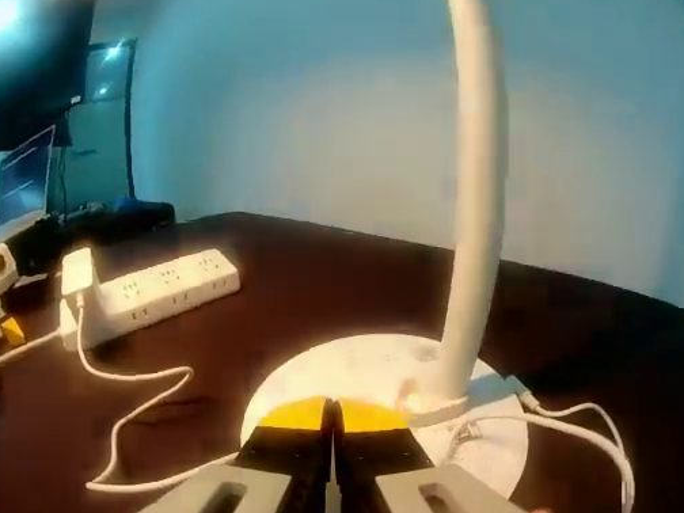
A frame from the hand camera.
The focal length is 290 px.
Straight-line distance, the surface at (453, 293) to the surface at (437, 106): 35.9 centimeters.
The surface at (135, 132) is at a depth of 164.0 centimeters.
The camera is separated from the surface at (114, 92) by 159.1 centimeters.
